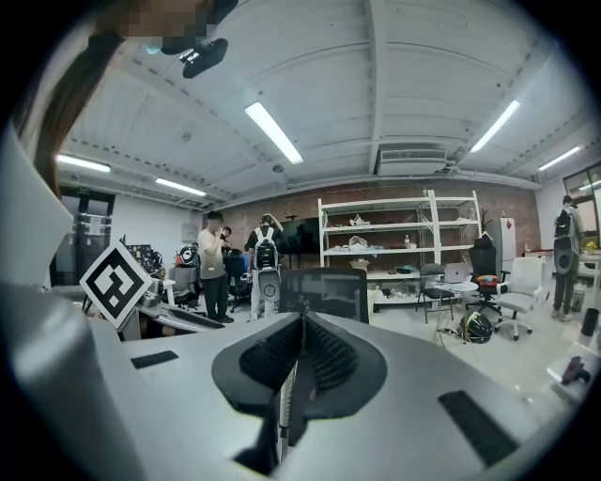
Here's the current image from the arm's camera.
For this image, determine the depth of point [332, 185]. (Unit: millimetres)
3219 mm
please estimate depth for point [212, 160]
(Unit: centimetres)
238.6 cm
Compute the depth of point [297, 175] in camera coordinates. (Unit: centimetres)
337.5 cm
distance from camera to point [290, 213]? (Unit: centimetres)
353.1 cm
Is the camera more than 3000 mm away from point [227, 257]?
no
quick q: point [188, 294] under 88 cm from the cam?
no
